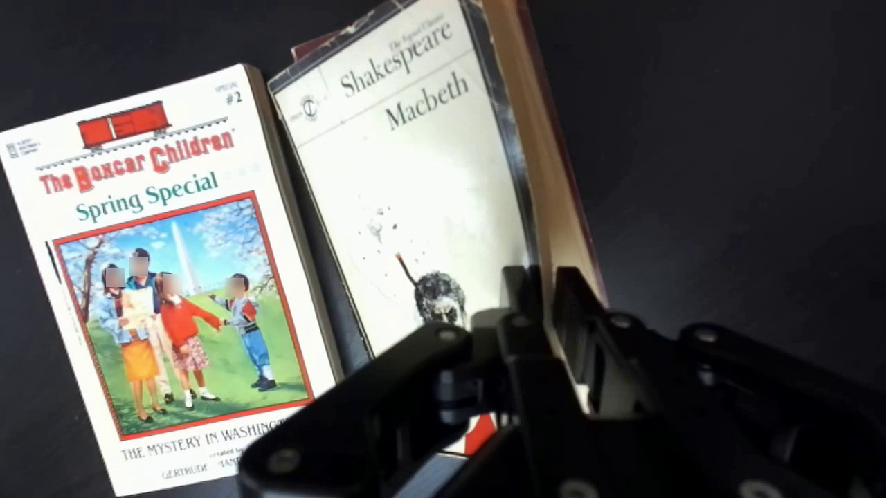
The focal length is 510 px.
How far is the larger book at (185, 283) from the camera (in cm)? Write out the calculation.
True span ≈ 13.5 cm
Opposite edges: (57, 320), (306, 249)
Span in the image = √((306 − 57)² + (320 − 249)²) = 259 px
Distance from the camera = focal length × true span / span in the image = 510 × 13.5 / 259 = 26.6 cm
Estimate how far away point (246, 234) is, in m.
0.25
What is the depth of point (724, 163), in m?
0.24
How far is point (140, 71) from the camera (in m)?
0.25
